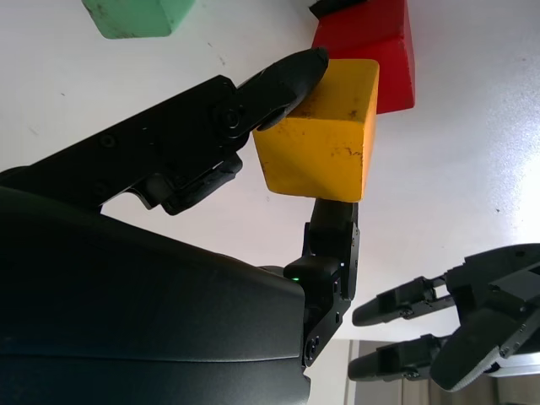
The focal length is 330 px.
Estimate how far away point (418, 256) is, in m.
0.41
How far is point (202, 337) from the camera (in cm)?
6.6
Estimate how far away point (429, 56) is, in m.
0.20
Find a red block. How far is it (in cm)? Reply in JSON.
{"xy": [369, 29], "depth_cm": 16.6}
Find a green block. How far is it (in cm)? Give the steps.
Pixel: (119, 18)
Opposite edges: (93, 19), (182, 19)
Size in pixels = 182 − 93 = 89 px
True size ≈ 4.9 cm
Distance = focal length × true size ÷ size in pixels = 330 × 4.9 ÷ 89 = 18.2 cm
